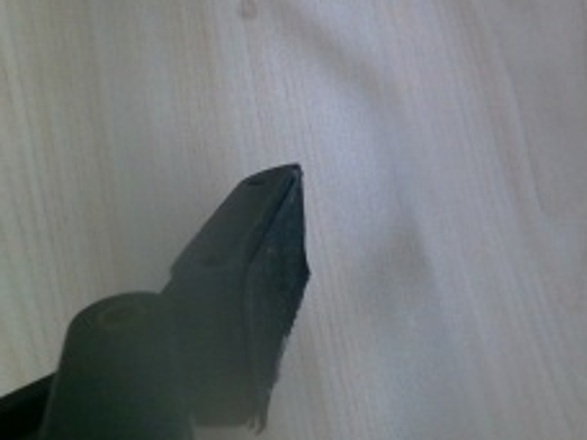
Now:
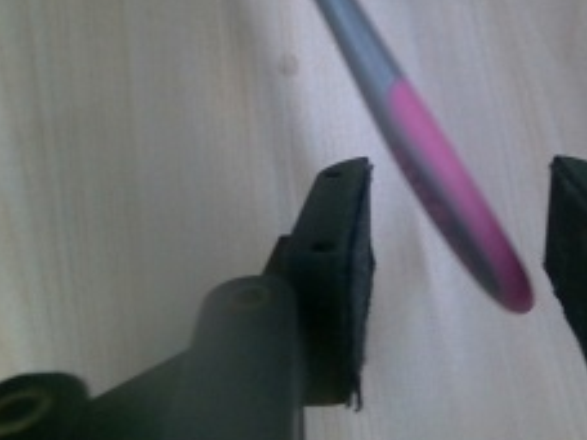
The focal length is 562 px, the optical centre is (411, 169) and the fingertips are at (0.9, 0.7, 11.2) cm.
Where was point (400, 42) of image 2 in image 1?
out of view
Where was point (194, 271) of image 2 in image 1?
[170, 229]
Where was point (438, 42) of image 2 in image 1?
out of view
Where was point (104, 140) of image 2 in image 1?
[69, 85]
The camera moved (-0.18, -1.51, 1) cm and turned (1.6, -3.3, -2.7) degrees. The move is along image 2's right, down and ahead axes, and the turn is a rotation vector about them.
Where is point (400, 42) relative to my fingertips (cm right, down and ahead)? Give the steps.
In image 1: out of view, so can't triangulate
Depth by eye ≈ 17.1 cm
Right of the camera = (x - centre x) * depth / focal length = (400 - 411) * 17.1 / 562 = -0.3 cm
Down from the camera = (y - centre y) * depth / focal length = (42 - 169) * 17.1 / 562 = -3.9 cm
Offset = (right, down, depth) - fingertips = (-0.3, -3.9, 17.1) - (0.9, 0.7, 11.2) = (-1.2, -4.6, 5.9) cm
Between the fingers? no
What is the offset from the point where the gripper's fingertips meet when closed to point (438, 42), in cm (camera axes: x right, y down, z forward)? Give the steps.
In image 1: out of view, so can't triangulate
Depth by eye ≈ 17.4 cm
Right of the camera = (x - centre x) * depth / focal length = (438 - 411) * 17.4 / 562 = 0.8 cm
Down from the camera = (y - centre y) * depth / focal length = (42 - 169) * 17.4 / 562 = -3.9 cm
Offset = (right, down, depth) - fingertips = (0.8, -3.9, 17.4) - (0.9, 0.7, 11.2) = (-0.1, -4.6, 6.2) cm
Between the fingers? no
